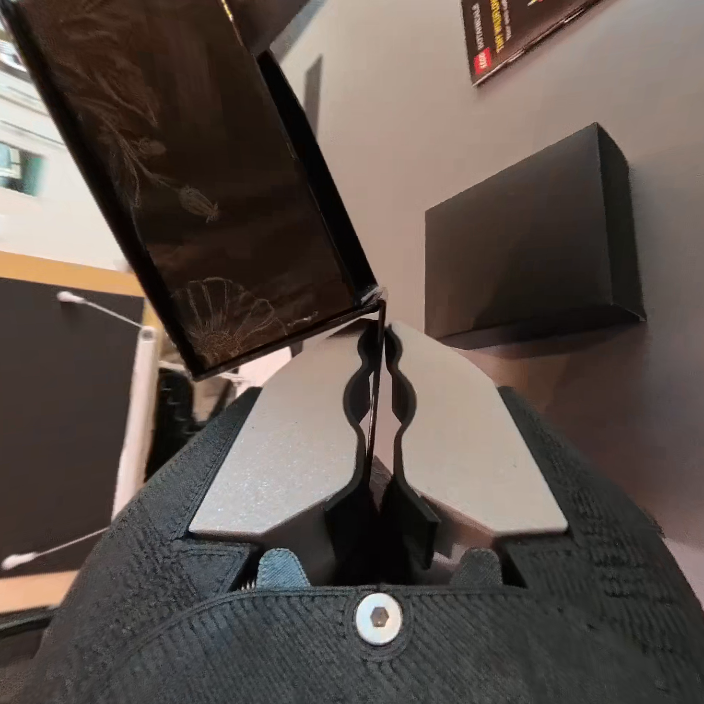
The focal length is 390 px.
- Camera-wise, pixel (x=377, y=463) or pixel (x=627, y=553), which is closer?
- Pixel (x=627, y=553), it seems.
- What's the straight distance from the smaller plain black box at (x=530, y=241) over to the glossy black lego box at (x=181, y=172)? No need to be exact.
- Roughly 0.18 metres.
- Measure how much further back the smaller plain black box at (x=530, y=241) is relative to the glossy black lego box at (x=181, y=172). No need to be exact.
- About 0.10 metres further away.
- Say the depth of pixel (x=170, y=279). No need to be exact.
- It's about 0.12 metres away.
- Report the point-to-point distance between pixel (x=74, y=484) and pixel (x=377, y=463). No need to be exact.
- I'd say 0.31 metres.
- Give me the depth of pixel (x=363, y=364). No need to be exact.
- It's about 0.10 metres away.
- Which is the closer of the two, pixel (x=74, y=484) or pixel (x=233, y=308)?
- It's pixel (x=233, y=308).
